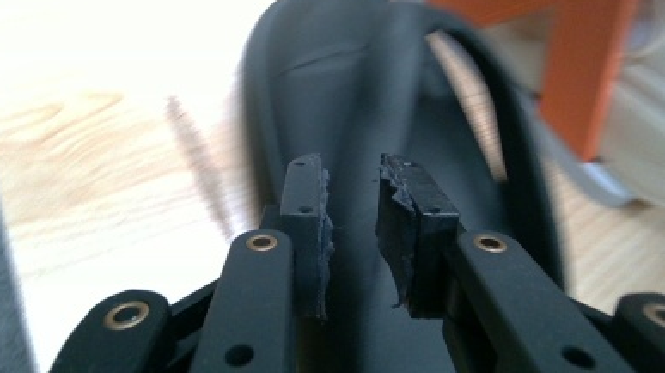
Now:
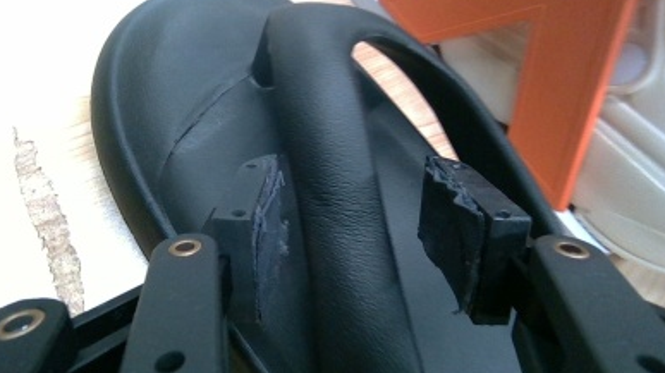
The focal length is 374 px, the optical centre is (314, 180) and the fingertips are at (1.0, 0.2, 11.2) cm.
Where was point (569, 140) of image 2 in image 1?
[590, 101]
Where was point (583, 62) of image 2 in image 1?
[599, 33]
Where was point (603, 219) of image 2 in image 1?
[628, 166]
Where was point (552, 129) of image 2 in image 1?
[577, 92]
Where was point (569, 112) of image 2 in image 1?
[590, 75]
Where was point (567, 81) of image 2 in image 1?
[588, 50]
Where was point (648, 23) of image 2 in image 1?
[651, 0]
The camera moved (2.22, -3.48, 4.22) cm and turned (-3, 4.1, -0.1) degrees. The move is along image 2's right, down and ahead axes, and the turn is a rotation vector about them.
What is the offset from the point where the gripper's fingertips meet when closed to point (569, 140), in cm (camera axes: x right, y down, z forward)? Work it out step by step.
Same point in image 1: (590, 101)
Lens distortion: small
Without the rotation = (590, 101) rotated by (3, -4.1, 0.1) degrees = (554, 85)
Shift in y = 85 − 140 = -55 px
Pixels from centre = 85 − 180 = -95 px
Depth = (focal length × move down − pixels from centre × move ahead) ÷ shift = (374 × (-3.48) − (-95) × 4.22) ÷ (-55) = (-1301.52 − (-400.9)) ÷ (-55) = -900.62 ÷ (-55) = 16.4 cm
Right of the camera = (x − centre x) × depth ÷ focal length = (569 − 314) × 16.4 ÷ 374 = 11.2 cm
Down from the camera = (y − centre y) × depth ÷ focal length = (140 − 180) × 16.4 ÷ 374 = -1.8 cm
From the fingertips = (right, down, depth) − fingertips = (11.2, -1.8, 16.4) − (1.0, 0.2, 11.2) = (10.2, -2.0, 5.2) cm
Between the fingers? no
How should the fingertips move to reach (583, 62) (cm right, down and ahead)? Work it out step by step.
Same point in image 1: (599, 33)
Lens distortion: small
Without the rotation = (599, 33) rotated by (3, -4.1, 0.1) degrees = (565, 18)
Shift in y = 18 − 62 = -44 px
Pixels from centre = 18 − 180 = -162 px
Depth = (focal length × move down − pixels from centre × move ahead) ÷ shift = (374 × (-3.48) − (-162) × 4.22) ÷ (-44) = (-1301.52 − (-683.64)) ÷ (-44) = -617.88 ÷ (-44) = 14.0 cm
Right of the camera ≈ 10.2 cm
Down from the camera ≈ -4.5 cm
From the fingertips = (right, down, depth) − fingertips = (10.2, -4.5, 14.0) − (1.0, 0.2, 11.2) = (9.2, -4.7, 2.8) cm
Between the fingers? no
